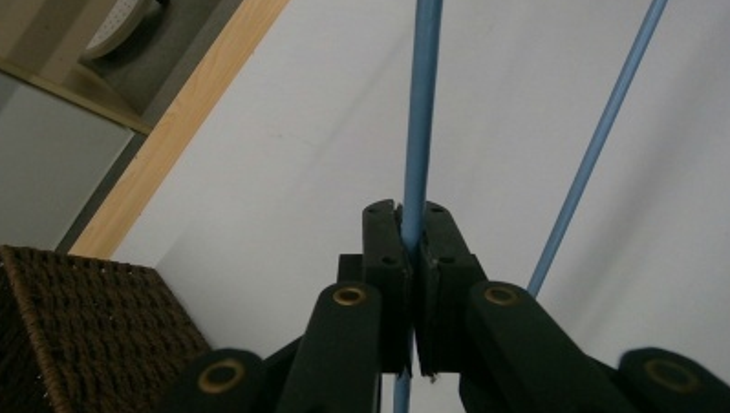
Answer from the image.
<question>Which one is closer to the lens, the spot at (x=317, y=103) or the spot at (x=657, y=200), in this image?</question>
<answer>the spot at (x=657, y=200)</answer>
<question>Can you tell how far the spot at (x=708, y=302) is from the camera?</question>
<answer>around 7.7 inches</answer>
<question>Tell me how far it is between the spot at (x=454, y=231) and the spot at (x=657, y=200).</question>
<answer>around 7.4 inches</answer>
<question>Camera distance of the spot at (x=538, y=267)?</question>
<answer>around 9.0 inches</answer>
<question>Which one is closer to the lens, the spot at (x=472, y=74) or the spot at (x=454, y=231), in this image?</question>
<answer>the spot at (x=454, y=231)</answer>
